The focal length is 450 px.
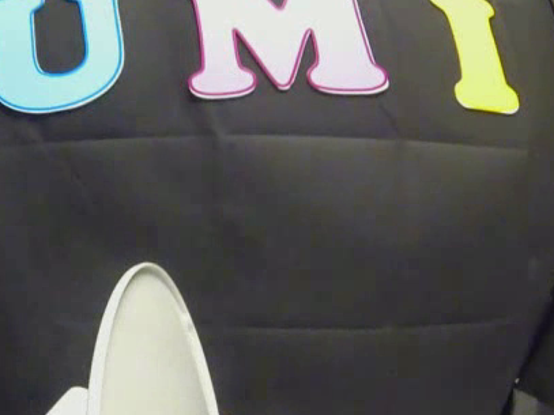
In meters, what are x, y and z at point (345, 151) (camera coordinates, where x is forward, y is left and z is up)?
(0.788, -0.125, 0.112)

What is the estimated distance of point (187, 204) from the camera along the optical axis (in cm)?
75.3

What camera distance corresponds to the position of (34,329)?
2.398 ft

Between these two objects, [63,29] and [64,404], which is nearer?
[64,404]

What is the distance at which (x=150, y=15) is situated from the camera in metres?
0.724

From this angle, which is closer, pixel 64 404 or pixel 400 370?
pixel 64 404

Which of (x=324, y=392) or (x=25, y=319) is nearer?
(x=25, y=319)

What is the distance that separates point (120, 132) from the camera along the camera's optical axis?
28.61 inches

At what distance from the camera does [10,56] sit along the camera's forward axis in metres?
0.685

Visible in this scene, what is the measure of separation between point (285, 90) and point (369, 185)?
9.33 inches

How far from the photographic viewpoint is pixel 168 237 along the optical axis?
0.753 meters

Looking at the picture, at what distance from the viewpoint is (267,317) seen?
793mm

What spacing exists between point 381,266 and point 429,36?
524 millimetres

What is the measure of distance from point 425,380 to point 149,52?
0.918m

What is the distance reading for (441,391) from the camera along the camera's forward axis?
889 mm

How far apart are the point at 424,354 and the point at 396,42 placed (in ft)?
2.259

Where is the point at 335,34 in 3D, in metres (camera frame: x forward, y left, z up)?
(0.776, -0.134, 0.360)

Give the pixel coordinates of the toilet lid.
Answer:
(154, 387)

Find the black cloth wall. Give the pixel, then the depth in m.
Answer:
(311, 266), 0.795 m
